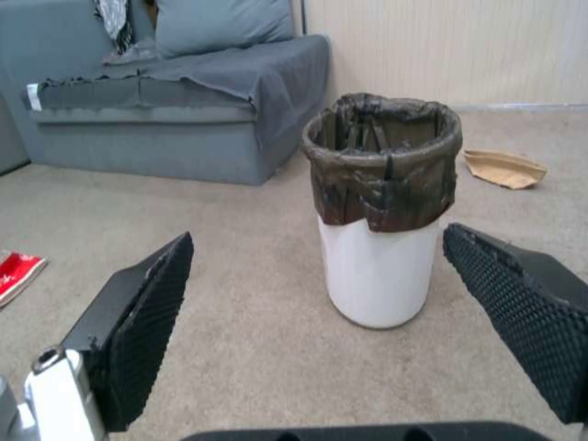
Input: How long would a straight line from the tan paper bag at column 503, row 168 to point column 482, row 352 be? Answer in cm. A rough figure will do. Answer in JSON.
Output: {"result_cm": 61}
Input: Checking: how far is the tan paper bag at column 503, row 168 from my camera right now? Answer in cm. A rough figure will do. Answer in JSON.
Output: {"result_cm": 87}
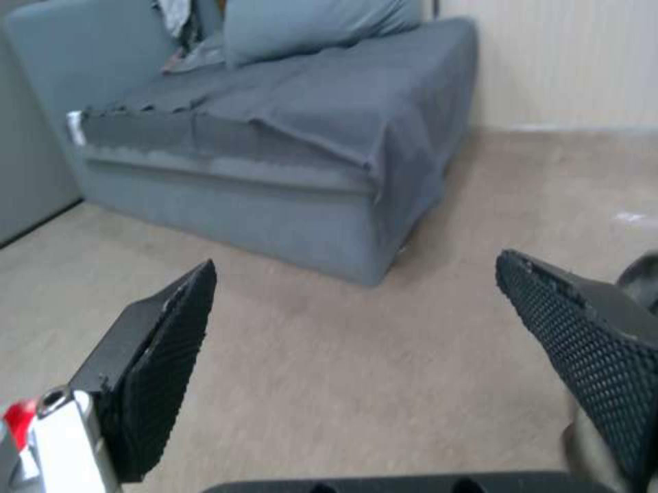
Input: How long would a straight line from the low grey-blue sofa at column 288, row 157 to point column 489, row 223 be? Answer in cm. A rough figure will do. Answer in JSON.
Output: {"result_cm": 50}
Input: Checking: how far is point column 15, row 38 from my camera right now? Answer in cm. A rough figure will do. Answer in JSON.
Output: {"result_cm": 113}
